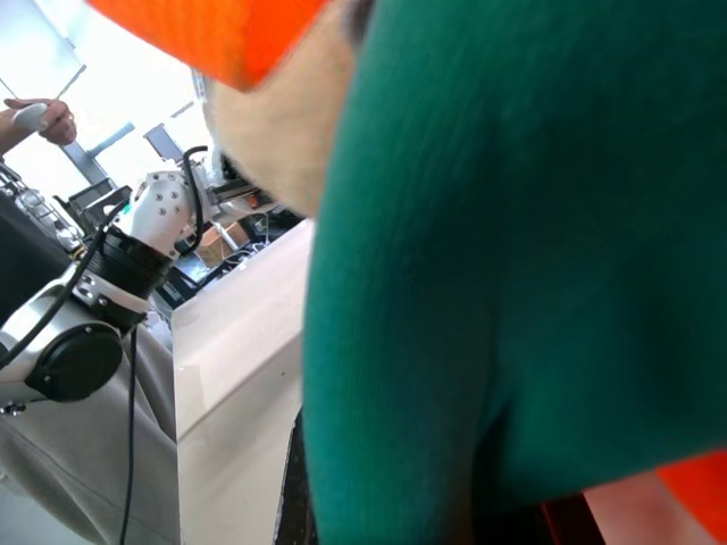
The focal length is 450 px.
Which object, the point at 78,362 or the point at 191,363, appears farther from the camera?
the point at 191,363

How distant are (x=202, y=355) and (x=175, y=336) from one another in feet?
0.45

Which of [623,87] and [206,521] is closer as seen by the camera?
[623,87]

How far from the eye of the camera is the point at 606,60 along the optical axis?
0.05 m

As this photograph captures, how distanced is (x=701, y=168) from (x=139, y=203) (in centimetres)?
39.4

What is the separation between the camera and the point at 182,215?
0.39 meters

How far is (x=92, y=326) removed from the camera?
34.3 cm

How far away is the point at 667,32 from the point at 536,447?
56 millimetres

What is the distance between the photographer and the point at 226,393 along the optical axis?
465 mm

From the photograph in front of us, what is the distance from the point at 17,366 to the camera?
0.33m

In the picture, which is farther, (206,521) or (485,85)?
(206,521)

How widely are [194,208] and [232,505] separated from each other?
0.801 feet

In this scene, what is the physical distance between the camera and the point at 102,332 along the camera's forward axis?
1.145ft

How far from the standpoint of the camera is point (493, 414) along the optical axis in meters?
0.06

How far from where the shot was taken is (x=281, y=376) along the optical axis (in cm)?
43.7

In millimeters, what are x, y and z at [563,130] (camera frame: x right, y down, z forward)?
(25, -17, 54)

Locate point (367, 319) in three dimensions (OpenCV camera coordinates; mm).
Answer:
(1, 6, 56)

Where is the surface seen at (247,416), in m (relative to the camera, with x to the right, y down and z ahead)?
(-0.102, 0.133, 0.413)

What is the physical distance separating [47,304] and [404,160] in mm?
379

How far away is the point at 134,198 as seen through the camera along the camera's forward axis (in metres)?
0.39

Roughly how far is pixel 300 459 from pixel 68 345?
1.084ft

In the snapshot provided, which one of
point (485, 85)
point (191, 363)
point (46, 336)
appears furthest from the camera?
point (191, 363)

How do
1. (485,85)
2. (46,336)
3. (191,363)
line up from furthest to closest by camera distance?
(191,363) → (46,336) → (485,85)
